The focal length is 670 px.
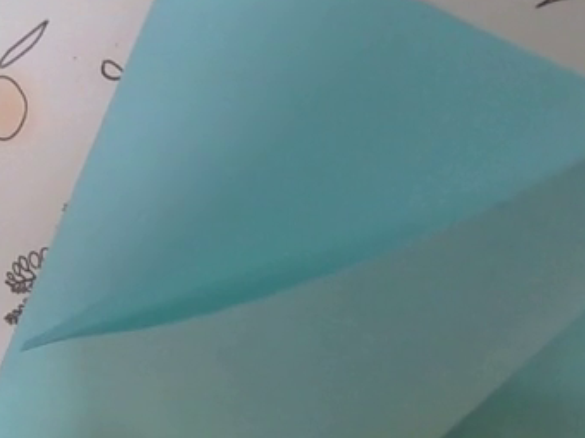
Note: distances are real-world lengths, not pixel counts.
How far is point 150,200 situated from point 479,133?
42 mm

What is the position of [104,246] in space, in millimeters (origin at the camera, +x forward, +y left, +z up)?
(92, 26, -4)

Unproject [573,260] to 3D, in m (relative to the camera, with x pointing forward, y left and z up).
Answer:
(0.080, -0.032, -0.005)

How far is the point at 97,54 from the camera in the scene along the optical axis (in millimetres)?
91

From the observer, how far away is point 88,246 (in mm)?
92

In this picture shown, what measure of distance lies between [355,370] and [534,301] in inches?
0.90

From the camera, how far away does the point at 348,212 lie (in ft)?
0.279

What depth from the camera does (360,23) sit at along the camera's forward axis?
83mm

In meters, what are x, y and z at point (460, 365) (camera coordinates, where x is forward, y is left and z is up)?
(0.084, -0.020, -0.018)

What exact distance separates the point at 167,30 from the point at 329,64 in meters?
0.022

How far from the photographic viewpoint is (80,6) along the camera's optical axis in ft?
0.297

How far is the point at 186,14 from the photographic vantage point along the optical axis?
8.7cm

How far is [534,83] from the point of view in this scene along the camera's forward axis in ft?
0.263

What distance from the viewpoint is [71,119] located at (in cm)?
9.2

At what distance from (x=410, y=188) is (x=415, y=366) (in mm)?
22

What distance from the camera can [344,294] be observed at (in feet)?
0.282

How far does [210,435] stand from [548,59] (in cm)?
6.3

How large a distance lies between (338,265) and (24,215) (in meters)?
0.046
